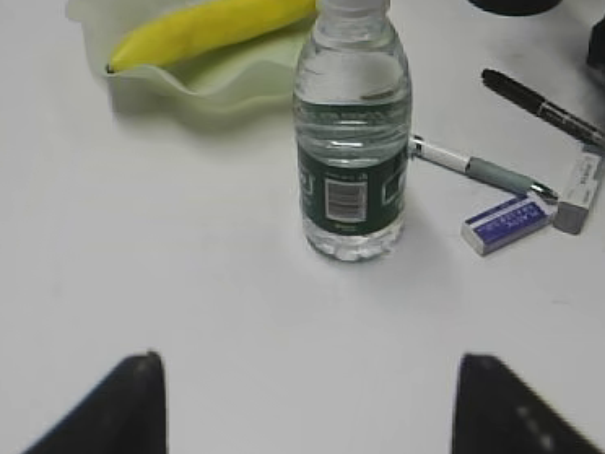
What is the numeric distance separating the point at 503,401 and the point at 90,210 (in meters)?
0.412

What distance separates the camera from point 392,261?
447 mm

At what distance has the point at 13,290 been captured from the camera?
44.6 centimetres

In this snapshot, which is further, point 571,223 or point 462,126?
point 462,126

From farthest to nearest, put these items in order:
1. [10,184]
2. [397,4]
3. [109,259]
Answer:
[397,4] → [10,184] → [109,259]

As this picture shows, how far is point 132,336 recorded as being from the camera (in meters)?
0.423

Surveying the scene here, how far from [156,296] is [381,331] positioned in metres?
0.123

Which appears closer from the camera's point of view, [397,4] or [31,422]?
[31,422]

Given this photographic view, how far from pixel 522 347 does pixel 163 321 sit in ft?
0.612

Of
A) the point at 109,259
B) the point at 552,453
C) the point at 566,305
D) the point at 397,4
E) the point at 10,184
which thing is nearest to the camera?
the point at 552,453

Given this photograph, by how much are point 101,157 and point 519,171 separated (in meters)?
0.263

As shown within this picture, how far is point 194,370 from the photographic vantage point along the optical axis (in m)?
0.408

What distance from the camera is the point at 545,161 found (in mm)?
491

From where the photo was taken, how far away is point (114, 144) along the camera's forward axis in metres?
0.520

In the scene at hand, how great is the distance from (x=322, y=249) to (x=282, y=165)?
7.8 centimetres

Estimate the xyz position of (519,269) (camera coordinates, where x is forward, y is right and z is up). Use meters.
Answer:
(0.440, 0.118, -0.023)

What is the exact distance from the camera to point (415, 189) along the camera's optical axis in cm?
48.1

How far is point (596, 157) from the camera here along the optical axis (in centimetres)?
47.8

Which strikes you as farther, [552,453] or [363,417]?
[363,417]

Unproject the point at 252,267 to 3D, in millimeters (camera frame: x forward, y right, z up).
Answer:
(449, -28, -23)

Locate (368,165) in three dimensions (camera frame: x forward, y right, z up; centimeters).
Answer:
(38.8, 3.2, 3.0)

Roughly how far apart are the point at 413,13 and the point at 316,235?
242 millimetres

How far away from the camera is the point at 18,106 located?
1.804ft
